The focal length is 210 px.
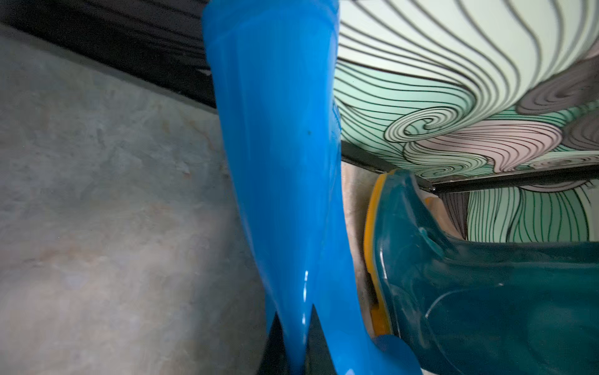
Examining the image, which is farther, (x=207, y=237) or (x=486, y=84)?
(x=486, y=84)

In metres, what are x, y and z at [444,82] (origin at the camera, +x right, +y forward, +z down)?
(0.150, 0.211, -0.103)

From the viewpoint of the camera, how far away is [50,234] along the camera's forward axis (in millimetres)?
100

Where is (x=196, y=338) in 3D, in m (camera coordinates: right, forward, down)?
(-0.065, 0.138, 0.091)

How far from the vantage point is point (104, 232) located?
0.371 ft

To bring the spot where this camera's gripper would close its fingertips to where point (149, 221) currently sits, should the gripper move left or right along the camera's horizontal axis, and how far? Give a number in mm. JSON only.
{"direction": "left", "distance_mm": 89}

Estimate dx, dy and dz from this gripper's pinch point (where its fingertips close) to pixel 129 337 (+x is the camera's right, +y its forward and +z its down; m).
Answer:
(-0.092, 0.020, 0.025)

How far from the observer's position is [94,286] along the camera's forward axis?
0.108m

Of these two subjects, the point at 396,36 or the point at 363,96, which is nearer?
the point at 396,36

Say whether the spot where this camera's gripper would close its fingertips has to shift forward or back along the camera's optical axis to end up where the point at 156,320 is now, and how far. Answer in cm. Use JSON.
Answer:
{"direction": "forward", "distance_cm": 2.9}

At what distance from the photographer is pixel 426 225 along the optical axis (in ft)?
0.950

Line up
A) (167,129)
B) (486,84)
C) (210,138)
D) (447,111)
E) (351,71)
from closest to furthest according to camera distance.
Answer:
(167,129) < (210,138) < (351,71) < (486,84) < (447,111)

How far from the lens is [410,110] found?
10.15 inches

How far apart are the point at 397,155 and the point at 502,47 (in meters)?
0.251

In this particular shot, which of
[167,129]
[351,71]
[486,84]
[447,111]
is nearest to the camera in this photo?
[167,129]

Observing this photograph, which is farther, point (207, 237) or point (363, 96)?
point (363, 96)

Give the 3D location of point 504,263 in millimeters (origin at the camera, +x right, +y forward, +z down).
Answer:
(232, 233, 75)

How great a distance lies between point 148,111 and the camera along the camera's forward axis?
13.5cm

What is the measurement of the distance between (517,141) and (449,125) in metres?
0.180

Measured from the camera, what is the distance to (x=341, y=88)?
0.699 ft

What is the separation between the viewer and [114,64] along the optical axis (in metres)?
0.133

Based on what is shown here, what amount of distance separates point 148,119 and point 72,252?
7.9cm

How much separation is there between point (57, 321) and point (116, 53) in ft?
0.476

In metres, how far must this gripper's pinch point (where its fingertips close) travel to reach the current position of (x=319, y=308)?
0.028

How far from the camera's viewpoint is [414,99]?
0.237 meters

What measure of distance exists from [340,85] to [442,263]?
23.4cm

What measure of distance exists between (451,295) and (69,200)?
1.125ft
